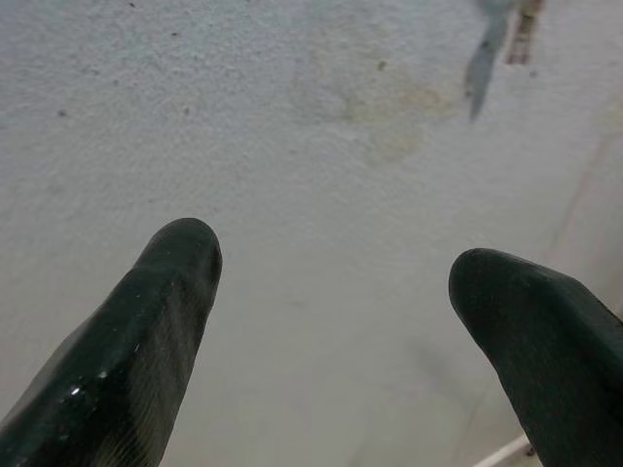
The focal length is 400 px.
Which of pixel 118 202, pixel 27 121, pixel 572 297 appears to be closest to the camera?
pixel 572 297

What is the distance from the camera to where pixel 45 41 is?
0.138 metres

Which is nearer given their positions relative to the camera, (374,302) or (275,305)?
(275,305)

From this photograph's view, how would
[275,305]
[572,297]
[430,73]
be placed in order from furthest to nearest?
[275,305], [430,73], [572,297]

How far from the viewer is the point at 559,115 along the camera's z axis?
28.0 centimetres

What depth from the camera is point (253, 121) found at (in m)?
0.185

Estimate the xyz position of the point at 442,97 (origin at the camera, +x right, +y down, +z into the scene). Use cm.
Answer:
(7.5, -7.9, 22.8)

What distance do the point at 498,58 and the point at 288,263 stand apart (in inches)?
6.81

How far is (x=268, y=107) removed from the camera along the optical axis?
185 millimetres

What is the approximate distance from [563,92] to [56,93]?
297mm

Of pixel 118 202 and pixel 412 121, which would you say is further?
pixel 412 121

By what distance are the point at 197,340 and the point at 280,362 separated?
213mm

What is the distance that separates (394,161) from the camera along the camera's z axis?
236 millimetres

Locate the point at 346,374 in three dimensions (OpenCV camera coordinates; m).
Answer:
(0.028, 0.119, 0.332)

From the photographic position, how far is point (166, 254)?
81 millimetres

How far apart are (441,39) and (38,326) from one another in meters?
0.253

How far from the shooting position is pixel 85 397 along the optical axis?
5.3 cm

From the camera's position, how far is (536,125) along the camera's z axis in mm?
275

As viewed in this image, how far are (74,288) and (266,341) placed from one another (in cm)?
12.4

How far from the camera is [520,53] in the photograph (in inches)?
9.18

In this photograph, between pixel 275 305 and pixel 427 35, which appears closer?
pixel 427 35

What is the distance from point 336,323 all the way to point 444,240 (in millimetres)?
101

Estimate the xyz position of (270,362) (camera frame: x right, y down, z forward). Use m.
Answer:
(-0.031, 0.093, 0.284)
